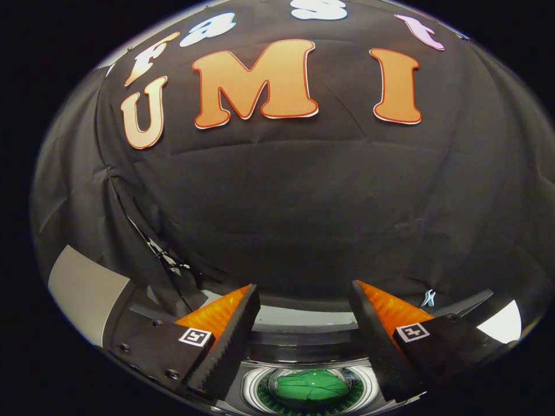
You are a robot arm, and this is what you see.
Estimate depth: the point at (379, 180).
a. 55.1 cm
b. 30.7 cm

a.

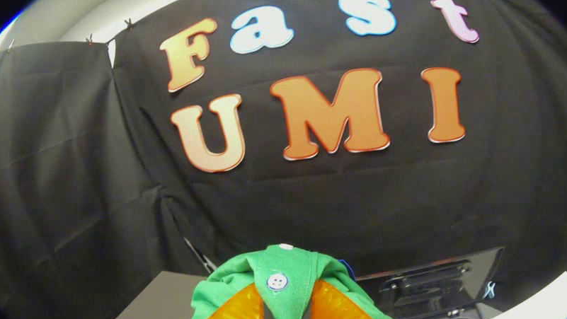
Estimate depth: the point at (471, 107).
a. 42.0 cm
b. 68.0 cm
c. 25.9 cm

b.

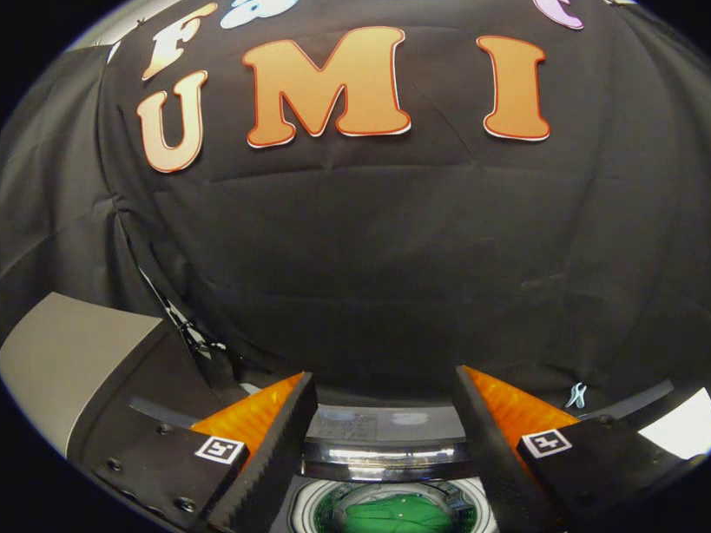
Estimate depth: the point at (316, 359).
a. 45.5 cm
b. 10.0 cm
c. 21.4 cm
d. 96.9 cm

d.

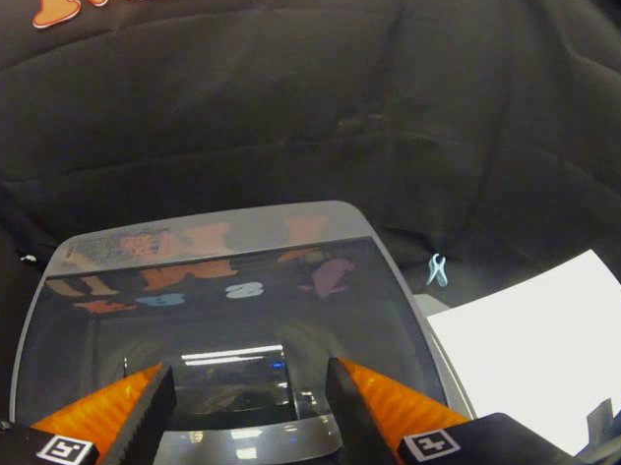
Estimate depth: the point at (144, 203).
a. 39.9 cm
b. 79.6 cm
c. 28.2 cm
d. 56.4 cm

b.

